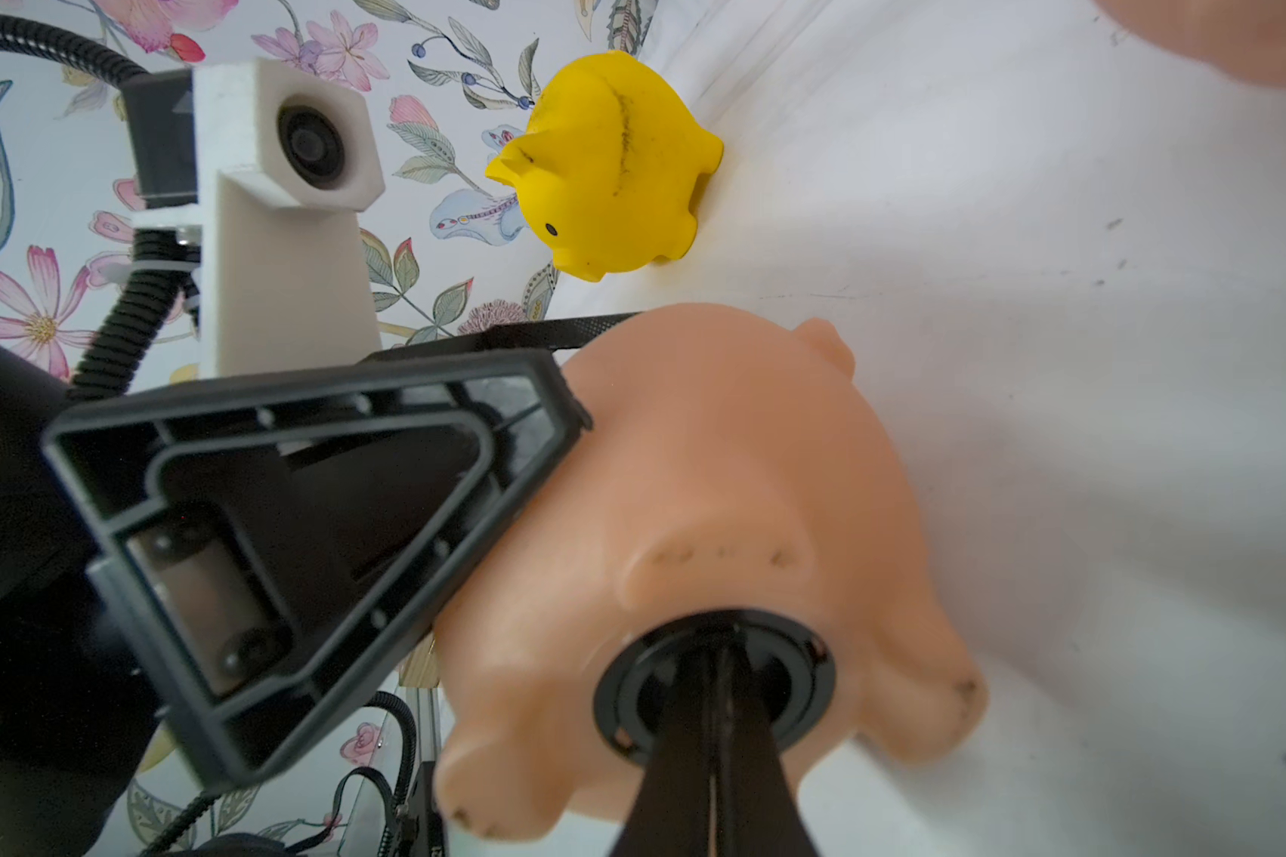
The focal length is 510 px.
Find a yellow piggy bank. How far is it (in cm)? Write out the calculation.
Pixel: (607, 166)
Opposite edges: (540, 238), (684, 104)
Size in pixels = √((684 - 540)² + (238 - 104)²) = 197 px
Actual size ≈ 10.3 cm
Depth = focal length · actual size / size in pixels = 510 · 10.3 / 197 = 26.7 cm
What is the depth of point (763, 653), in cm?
8.6
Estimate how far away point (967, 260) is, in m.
0.141
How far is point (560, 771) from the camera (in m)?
0.089
